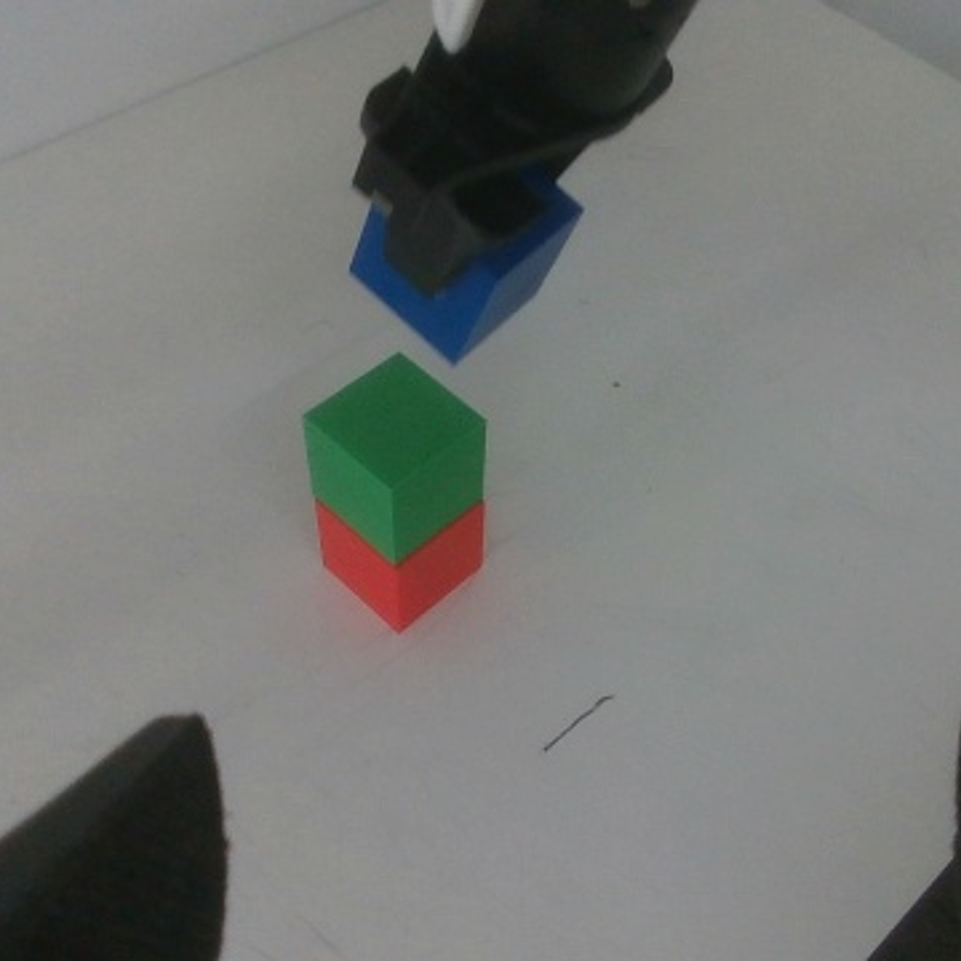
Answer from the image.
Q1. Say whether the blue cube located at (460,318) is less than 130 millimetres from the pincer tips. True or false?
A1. false

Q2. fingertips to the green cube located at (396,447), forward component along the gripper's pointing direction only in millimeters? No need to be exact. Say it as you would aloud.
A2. three hundred twenty-seven millimetres

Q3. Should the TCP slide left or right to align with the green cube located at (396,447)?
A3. left

